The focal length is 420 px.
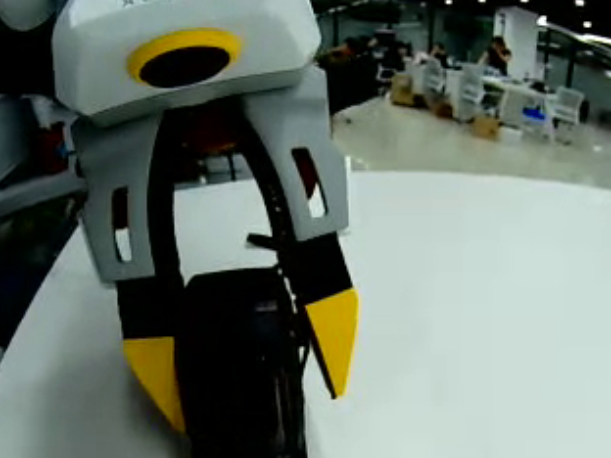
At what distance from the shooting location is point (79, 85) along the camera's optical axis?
4.22 inches

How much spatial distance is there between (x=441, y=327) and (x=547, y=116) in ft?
15.140

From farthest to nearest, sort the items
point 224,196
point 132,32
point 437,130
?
1. point 437,130
2. point 224,196
3. point 132,32

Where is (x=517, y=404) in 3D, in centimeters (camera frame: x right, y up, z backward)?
(11.7, -8.8, -18.9)

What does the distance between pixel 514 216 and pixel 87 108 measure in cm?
42.3

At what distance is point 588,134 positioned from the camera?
166.46 inches

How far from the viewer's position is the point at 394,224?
0.396 m

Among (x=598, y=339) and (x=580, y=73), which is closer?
(x=598, y=339)

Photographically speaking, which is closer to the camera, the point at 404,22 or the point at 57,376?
the point at 57,376

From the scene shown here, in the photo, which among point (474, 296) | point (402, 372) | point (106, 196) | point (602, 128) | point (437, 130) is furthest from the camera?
point (602, 128)

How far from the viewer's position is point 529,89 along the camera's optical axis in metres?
3.818

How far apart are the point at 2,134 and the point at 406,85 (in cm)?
421.0

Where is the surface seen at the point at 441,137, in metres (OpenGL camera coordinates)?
(1.191, 0.874, -3.560)

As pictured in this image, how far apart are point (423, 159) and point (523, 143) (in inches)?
59.96

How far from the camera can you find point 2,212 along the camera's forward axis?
0.927 metres

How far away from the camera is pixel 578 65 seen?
4284 mm

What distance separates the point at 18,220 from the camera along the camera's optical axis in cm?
128.4

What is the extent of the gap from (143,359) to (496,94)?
14.743 feet

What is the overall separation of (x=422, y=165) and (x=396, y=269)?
2.670 meters

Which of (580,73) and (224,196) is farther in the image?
(580,73)

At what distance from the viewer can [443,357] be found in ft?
0.738

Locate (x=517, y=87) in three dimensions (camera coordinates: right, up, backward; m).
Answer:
(2.143, 1.638, -3.798)

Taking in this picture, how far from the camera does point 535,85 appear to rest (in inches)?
158.44
